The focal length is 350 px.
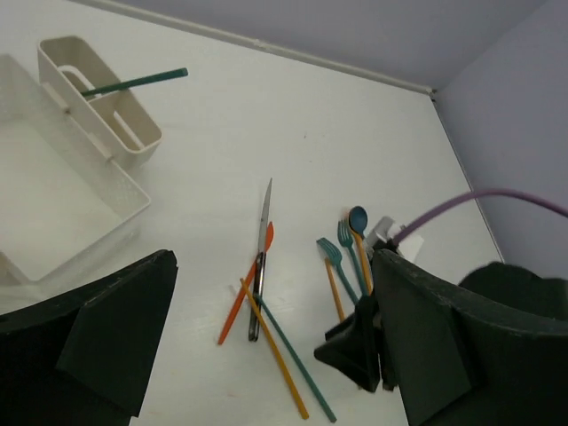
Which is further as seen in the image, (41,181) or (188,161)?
(188,161)

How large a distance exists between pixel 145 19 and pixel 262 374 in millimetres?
573

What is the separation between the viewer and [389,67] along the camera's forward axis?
826 mm

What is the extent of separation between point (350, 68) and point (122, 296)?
798 millimetres

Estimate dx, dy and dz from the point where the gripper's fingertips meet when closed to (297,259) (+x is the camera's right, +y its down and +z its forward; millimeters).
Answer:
(22, 44, 359)

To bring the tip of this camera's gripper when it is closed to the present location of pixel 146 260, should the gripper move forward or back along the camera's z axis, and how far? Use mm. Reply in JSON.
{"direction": "back", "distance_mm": 24}

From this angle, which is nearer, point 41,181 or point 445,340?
point 445,340

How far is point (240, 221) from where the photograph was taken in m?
0.490

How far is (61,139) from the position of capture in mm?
371

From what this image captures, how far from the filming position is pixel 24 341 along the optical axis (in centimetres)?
6.4

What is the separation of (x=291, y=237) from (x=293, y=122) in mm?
227

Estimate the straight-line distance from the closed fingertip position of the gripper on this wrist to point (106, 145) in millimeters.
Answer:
248

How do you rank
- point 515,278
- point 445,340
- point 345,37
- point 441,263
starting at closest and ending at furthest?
point 445,340, point 515,278, point 441,263, point 345,37

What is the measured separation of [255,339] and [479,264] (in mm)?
531

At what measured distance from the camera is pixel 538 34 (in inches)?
29.60

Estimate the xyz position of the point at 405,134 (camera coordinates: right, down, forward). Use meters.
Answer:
(0.269, -0.189, 0.784)

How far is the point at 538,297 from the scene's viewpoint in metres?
0.218

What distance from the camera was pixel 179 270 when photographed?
1.387 feet

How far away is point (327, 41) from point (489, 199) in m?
0.539

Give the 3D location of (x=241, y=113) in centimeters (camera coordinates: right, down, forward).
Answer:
(-7.4, -17.4, 57.5)

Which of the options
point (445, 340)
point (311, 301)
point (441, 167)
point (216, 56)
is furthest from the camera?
point (441, 167)

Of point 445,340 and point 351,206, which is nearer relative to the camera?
point 445,340

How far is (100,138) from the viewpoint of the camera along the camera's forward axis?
1.032 ft

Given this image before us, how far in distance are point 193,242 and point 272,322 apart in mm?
145

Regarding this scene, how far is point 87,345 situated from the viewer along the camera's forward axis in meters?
0.084

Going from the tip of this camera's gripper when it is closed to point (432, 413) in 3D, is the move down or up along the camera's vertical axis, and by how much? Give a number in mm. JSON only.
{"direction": "down", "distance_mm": 35}

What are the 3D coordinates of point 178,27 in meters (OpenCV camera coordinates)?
(-0.186, -0.327, 0.593)
